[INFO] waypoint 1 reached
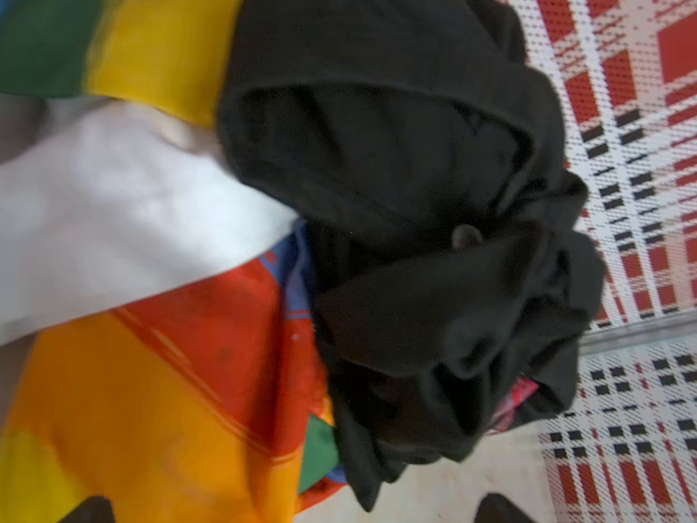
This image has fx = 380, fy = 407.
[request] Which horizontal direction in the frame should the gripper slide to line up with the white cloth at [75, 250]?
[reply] left
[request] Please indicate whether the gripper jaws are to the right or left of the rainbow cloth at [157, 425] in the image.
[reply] right
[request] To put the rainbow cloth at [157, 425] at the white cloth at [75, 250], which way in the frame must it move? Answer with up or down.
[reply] up
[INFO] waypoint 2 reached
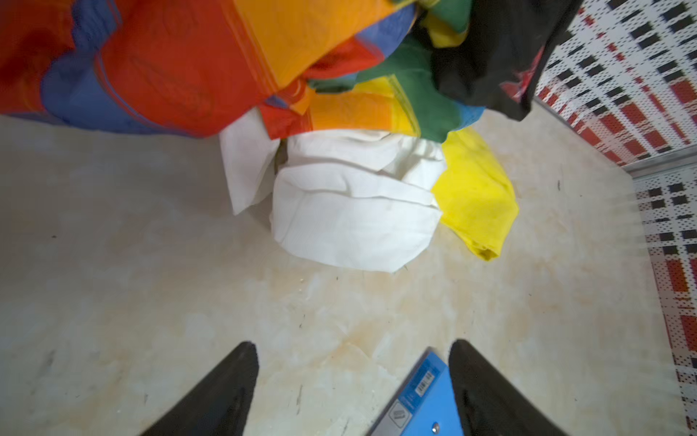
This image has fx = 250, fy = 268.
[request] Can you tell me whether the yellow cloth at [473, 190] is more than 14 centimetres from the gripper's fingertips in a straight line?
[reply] Yes.
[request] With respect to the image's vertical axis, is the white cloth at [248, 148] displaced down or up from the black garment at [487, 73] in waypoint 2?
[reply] down
